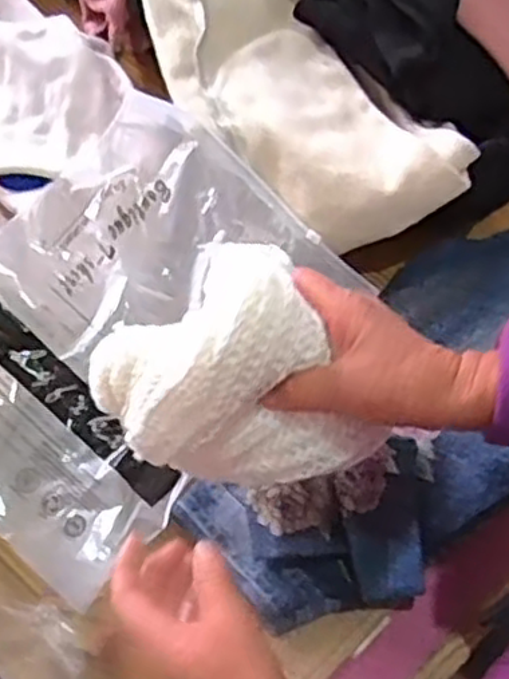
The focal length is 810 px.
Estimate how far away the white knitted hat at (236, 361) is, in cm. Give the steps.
Edges: (209, 246), (338, 471)
True span ≈ 14.4 cm
Span in the image = √((338 − 209)² + (471 − 246)²) = 259 px
Depth = focal length × true span ÷ span in the image = 810 × 14.4 ÷ 259 = 45.0 cm
